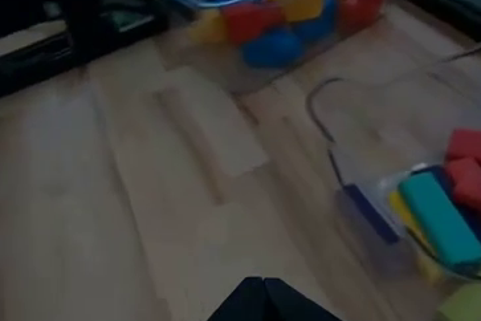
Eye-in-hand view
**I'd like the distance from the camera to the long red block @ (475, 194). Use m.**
Roughly 0.290m from the viewpoint.

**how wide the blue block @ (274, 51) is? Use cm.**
roughly 4.1cm

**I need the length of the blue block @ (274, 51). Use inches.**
Estimated 2.4in.

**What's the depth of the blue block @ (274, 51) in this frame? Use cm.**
The camera is 46.9cm from the blue block @ (274, 51).

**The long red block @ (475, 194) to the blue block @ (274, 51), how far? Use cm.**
My estimate is 27.1cm.

